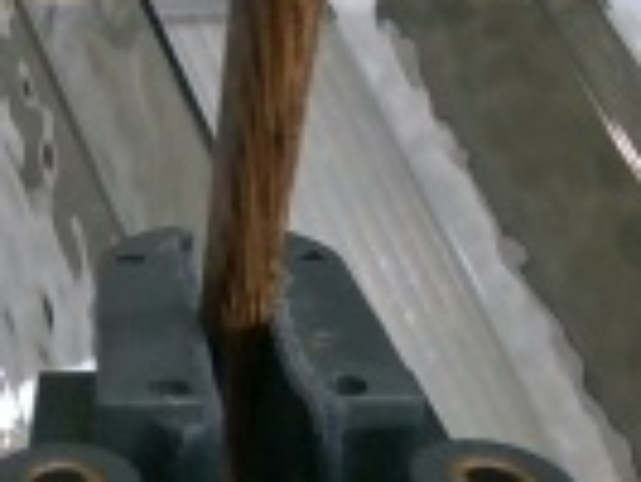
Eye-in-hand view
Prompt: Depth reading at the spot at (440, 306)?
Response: 36.9 centimeters

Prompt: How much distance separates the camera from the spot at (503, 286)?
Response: 37.7 centimeters

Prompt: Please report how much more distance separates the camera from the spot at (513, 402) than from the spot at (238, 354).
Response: 27.3 centimeters

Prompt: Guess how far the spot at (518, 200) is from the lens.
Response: 37.1 centimeters

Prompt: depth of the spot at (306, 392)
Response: 8.2 centimeters

